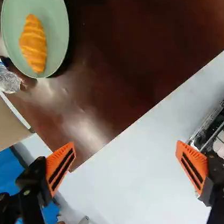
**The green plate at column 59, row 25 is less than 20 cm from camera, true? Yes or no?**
No.

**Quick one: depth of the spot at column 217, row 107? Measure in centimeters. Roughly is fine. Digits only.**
79

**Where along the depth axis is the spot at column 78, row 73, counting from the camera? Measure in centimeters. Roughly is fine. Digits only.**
36

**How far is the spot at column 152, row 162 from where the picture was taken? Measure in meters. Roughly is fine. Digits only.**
1.13

